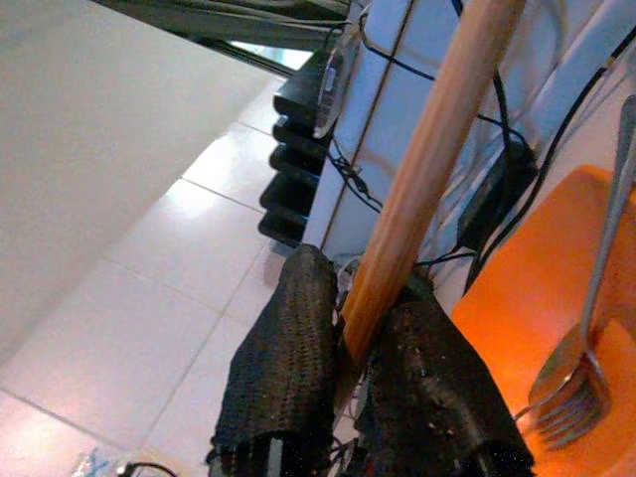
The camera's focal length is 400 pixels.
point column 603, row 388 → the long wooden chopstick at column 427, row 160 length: 199 mm
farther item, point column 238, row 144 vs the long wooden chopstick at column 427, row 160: Point column 238, row 144
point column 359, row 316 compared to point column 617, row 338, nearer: Point column 359, row 316
